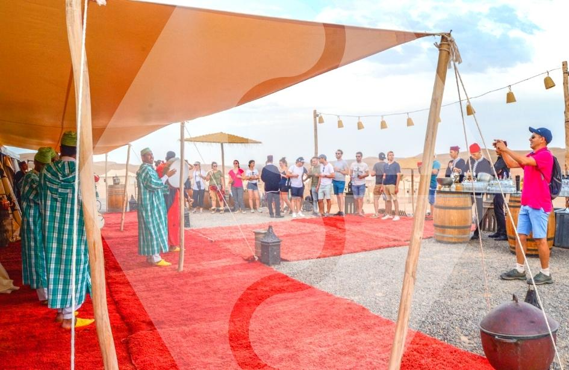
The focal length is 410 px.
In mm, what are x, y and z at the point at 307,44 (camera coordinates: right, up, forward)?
(159, 955, 2752)

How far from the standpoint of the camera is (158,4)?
2064 millimetres

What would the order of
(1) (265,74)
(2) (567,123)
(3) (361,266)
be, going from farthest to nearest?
(2) (567,123)
(3) (361,266)
(1) (265,74)

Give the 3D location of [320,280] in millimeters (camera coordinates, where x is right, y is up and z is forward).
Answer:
(407, -1089, 4648)

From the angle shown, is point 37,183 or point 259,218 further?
point 259,218

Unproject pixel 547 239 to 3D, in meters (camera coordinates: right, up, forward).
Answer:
(3.26, -0.68, 5.04)

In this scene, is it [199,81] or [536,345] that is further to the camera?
[199,81]

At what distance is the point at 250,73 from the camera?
3.40 metres

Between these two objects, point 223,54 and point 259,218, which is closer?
point 223,54

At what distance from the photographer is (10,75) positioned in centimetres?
320

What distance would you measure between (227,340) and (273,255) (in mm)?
2646

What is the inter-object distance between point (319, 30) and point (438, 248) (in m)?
4.74

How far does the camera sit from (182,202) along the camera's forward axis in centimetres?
521

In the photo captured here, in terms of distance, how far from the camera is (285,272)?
5.04 m

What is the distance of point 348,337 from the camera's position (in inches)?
113

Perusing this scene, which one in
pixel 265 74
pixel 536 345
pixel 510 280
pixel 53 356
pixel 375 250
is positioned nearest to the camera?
pixel 536 345

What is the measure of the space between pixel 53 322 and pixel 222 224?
6504 mm

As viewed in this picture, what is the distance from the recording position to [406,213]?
1082cm

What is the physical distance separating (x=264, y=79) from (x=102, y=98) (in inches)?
67.2

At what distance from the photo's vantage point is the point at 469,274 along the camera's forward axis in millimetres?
4707

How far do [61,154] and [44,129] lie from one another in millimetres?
3741

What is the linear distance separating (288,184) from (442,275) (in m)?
6.46

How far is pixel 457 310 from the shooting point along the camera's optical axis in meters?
3.50
